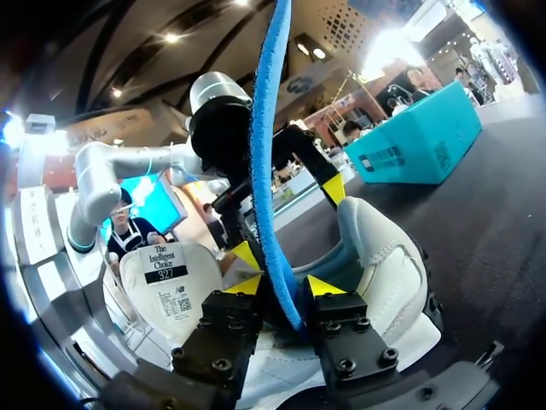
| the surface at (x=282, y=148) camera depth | 0.6 feet |
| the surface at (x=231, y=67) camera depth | 14.4 feet |
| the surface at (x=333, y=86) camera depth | 17.1 feet |
